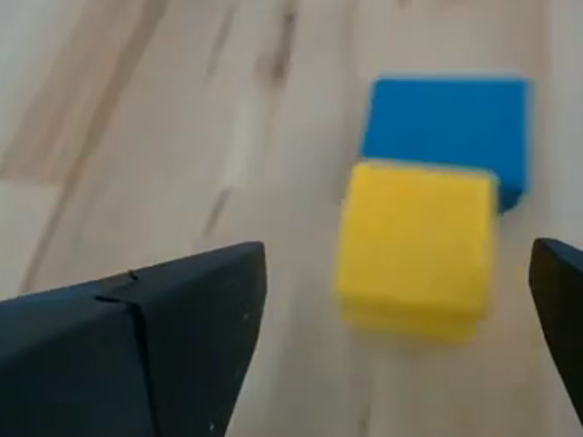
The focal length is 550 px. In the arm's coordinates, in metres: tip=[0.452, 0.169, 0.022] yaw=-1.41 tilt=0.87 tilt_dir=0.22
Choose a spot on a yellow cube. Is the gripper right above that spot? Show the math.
Yellow cube: pixel (418, 248)
Spot straight below the gripper: (397, 266)
Gap right in the picture ≈ 0.004 m
Gap up in the picture ≈ 0.001 m
Picture right, in the arm's axes = (cos(yaw), sin(yaw)) = (cos(-1.41), sin(-1.41)) = (0.160, -0.987)
Picture up, in the arm's axes = (-sin(yaw), cos(yaw)) = (0.987, 0.160)
Move = gap right × picture right + gap up × picture up = 0.004 × (0.160, -0.987) + 0.001 × (0.987, 0.160) = (0.002, -0.004) m
Target = tip + move = (0.452, 0.169) + (0.002, -0.004) = (0.454, 0.165) m
Distance to move = √(0.002² + (-0.004)²) = 0.004 m
Lined up (within 0.02 m)? 0.004 < 0.02, so yes
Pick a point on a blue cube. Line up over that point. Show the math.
Blue cube: pixel (452, 137)
Spot straight below the gripper: (397, 266)
Gap right in the picture ≈ 0.014 m
Gap up in the picture ≈ 0.032 m
Picture right, in the arm's axes = (cos(yaw), sin(yaw)) = (cos(-1.41), sin(-1.41)) = (0.160, -0.987)
Picture up, in the arm's axes = (-sin(yaw), cos(yaw)) = (0.987, 0.160)
Move = gap right × picture right + gap up × picture up = 0.014 × (0.160, -0.987) + 0.032 × (0.987, 0.160) = (0.034, -0.009) m
Target = tip + move = (0.452, 0.169) + (0.034, -0.009) = (0.486, 0.160) m
Distance to move = √(0.034² + (-0.009)²) = 0.035 m
Lined up before moving (within 0.02 m)? 0.035 ≥ 0.02, so no
